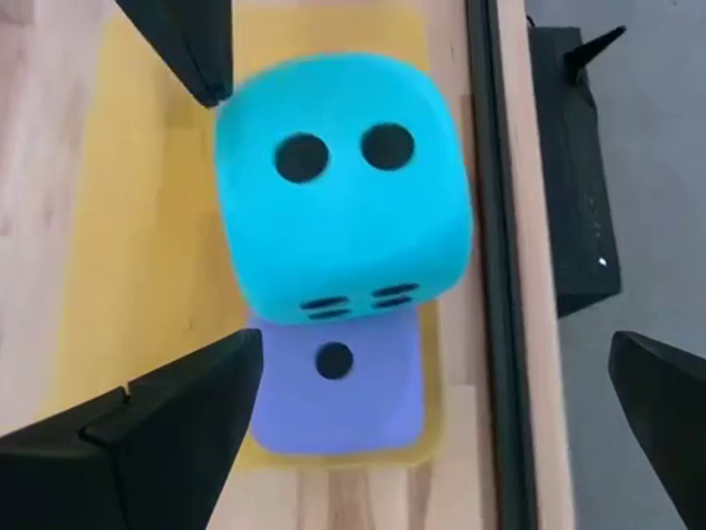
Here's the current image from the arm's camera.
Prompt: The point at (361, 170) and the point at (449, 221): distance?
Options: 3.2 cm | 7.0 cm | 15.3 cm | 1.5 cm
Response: 3.2 cm

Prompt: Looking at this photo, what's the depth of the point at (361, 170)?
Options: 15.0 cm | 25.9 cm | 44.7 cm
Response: 15.0 cm

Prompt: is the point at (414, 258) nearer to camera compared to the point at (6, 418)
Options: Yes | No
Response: Yes

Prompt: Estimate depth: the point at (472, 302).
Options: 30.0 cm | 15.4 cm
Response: 30.0 cm

